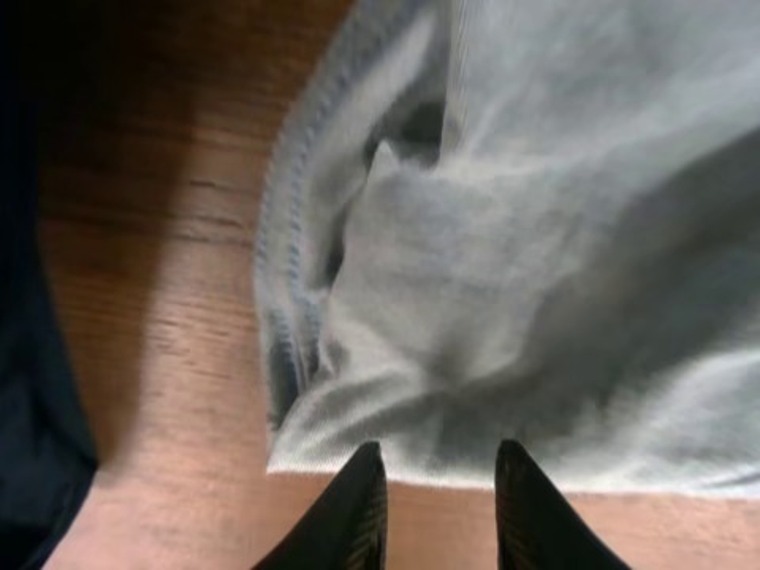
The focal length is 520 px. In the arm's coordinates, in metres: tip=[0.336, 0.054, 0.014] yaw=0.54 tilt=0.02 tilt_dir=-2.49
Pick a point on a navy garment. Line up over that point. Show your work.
Navy garment: at (16, 448)
Spot straight below the gripper: (443, 400)
Offset right in the picture: about -0.082 m
Offset up in the picture: about -0.001 m
Picture right, in the arm's axes = (cos(yaw), sin(yaw)) = (cos(0.54), sin(0.54)) = (0.858, 0.514)
Picture up, in the arm's axes = (-sin(yaw), cos(yaw)) = (-0.514, 0.858)
Move = offset right * picture right + offset up * picture up = -0.082 * (0.858, 0.514) + (-0.001) * (-0.514, 0.858) = (-0.070, -0.043) m
New position = tip + move = (0.336, 0.054) + (-0.070, -0.043) = (0.266, 0.011) m
Length of the move = sqrt((-0.070)^2 + (-0.043)^2) = 0.082 m
Lined up already (within 0.02 m)? 0.082 >= 0.02, so no
